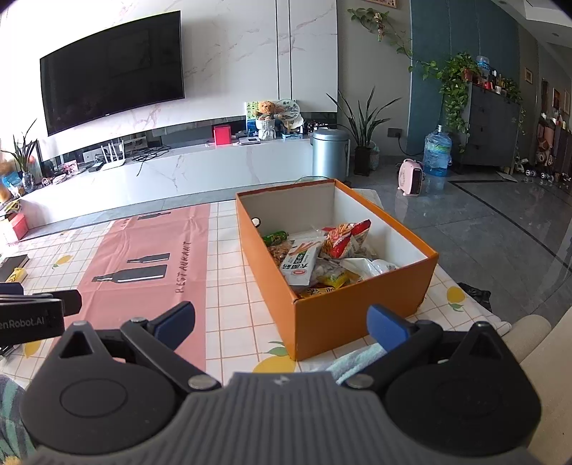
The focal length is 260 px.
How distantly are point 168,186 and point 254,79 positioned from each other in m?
1.024

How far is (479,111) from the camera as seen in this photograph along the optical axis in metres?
1.892

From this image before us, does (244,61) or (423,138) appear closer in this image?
(244,61)

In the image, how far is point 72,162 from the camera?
169.8cm

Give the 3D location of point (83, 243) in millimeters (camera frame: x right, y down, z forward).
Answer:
(-535, 5, 582)

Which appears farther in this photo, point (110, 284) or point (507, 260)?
point (507, 260)

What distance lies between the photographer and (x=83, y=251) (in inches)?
21.50

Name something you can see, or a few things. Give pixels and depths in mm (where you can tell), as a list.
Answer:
- orange box (343, 314): 306 mm
- clear plastic bag (371, 265)
- yellow packet (336, 278): 428 mm
- small green wrapper (275, 236): 543 mm
- red-and-orange snack bag (345, 238): 408 mm
- white snack packet (299, 260): 440 mm

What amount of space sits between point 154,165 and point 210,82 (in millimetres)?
745

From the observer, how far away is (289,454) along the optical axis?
3.5 centimetres

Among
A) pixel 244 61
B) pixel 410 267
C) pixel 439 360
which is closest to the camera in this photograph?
pixel 439 360

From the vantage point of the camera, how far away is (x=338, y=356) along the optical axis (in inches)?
13.03

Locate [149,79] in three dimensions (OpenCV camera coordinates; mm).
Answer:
(-936, -1153, 1484)

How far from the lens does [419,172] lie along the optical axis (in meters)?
1.658

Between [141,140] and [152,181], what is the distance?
0.415m

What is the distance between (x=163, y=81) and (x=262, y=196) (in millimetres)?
1661

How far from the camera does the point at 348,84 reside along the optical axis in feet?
6.293

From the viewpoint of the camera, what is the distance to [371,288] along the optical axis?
11.80 inches
